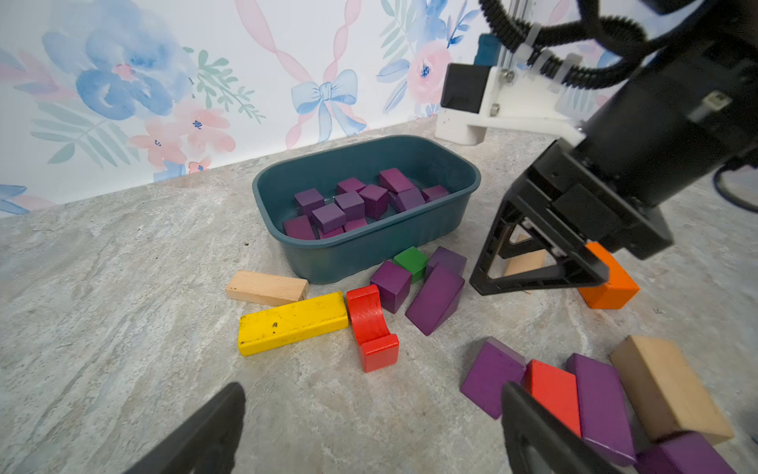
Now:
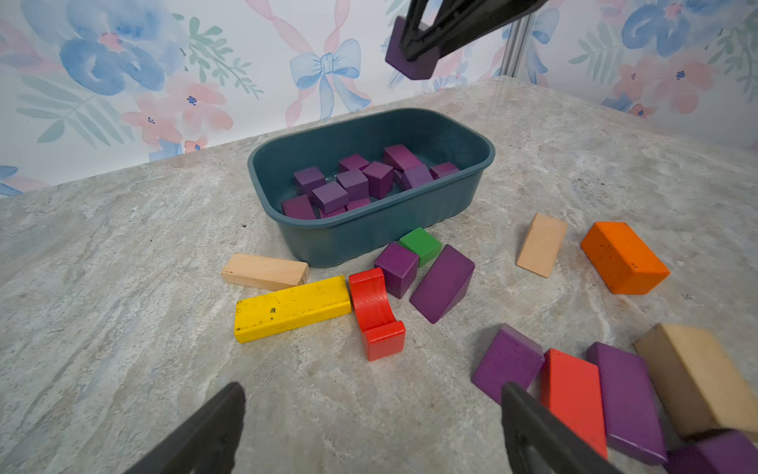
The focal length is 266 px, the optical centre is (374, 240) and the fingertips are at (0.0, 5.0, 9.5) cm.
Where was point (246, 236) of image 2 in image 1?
[249, 254]
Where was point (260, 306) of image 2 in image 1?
[262, 321]
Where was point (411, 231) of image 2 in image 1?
[405, 249]
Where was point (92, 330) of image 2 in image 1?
[100, 344]
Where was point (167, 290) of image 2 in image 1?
[173, 306]
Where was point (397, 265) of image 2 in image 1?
[391, 282]
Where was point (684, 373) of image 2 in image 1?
[651, 381]
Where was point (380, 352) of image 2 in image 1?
[376, 363]
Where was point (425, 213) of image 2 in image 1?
[418, 233]
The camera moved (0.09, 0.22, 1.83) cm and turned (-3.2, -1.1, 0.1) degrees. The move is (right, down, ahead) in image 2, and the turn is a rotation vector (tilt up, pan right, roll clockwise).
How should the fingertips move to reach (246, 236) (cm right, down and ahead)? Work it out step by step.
Same point in image 1: (249, 254)
Lens distortion: small
Without the rotation = (249, 254) rotated by (3.2, 1.1, -0.1) degrees = (255, 239)
Parallax in x = 255 - 246 = 9 px, too small to triangulate
Depth ≈ 28.9 cm
Right of the camera = (x - centre x) * depth / focal length = (246 - 374) * 28.9 / 266 = -13.9 cm
Down from the camera = (y - centre y) * depth / focal length = (236 - 240) * 28.9 / 266 = -0.4 cm
From the fingertips = (right, down, depth) - fingertips = (-13.9, -0.4, 28.9) - (0.0, 5.0, 9.5) = (-13.9, -5.4, 19.4) cm
If I closed now, would that point be between the fingertips? no
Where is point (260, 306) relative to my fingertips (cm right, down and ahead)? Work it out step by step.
Same point in image 1: (262, 321)
Lens distortion: small, but non-square pixels can throw off triangulation
Depth ≈ 21.2 cm
Right of the camera ≈ -9.1 cm
Down from the camera ≈ 4.9 cm
From the fingertips = (right, down, depth) - fingertips = (-9.1, 4.9, 21.2) - (0.0, 5.0, 9.5) = (-9.1, -0.1, 11.7) cm
If I closed now, would that point be between the fingertips? no
